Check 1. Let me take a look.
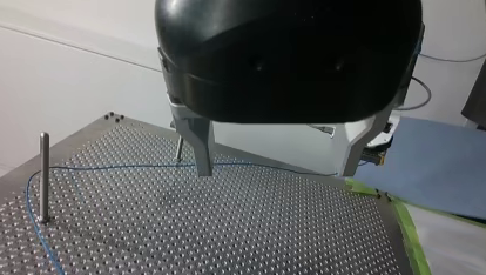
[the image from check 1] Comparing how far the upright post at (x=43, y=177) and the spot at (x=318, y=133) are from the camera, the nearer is the upright post at (x=43, y=177).
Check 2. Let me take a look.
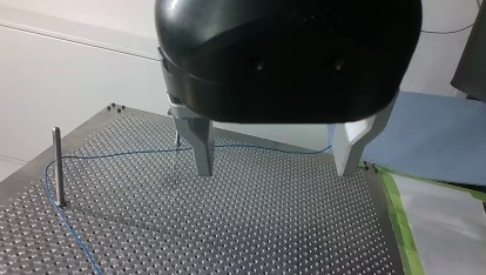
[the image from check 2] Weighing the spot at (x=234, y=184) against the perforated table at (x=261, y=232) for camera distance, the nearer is the perforated table at (x=261, y=232).
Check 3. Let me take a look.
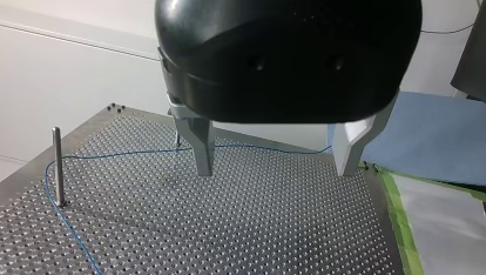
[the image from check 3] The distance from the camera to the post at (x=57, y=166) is 62.3 cm.
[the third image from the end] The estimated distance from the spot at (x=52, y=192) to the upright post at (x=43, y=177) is 11.9 cm.
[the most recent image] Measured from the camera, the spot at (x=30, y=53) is 156.6 cm away.
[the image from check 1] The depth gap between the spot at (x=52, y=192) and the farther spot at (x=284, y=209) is 13.5 cm.
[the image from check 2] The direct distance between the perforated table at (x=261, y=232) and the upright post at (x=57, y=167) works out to 38.8 cm.
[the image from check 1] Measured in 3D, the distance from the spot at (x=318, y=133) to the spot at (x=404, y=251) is 72.0 cm.
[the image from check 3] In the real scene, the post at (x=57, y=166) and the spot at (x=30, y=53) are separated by 118.8 cm, point to point.
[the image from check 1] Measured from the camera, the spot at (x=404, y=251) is 75.1 cm away.
